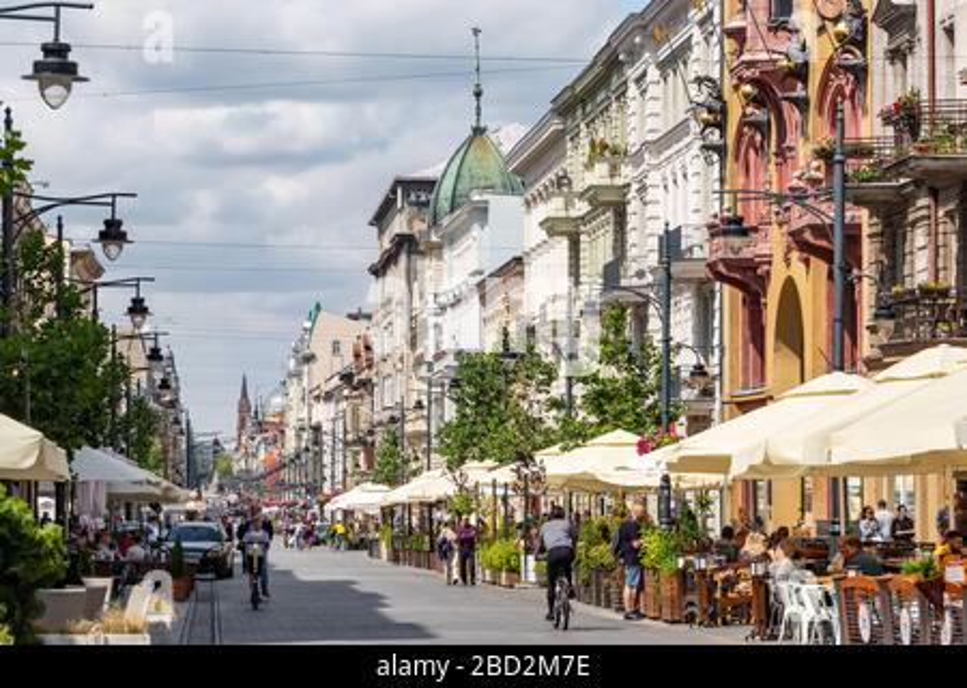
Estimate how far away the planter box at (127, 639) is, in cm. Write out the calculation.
Edge pixels: (104, 638), (150, 638)
Real span: about 34.8 cm
Span in the image = 150 - 104 = 46 px
Focal length: about 2530 px
Distance = focal length * real span / span in the image = 2530 * 34.8 / 46 = 1914.0 cm
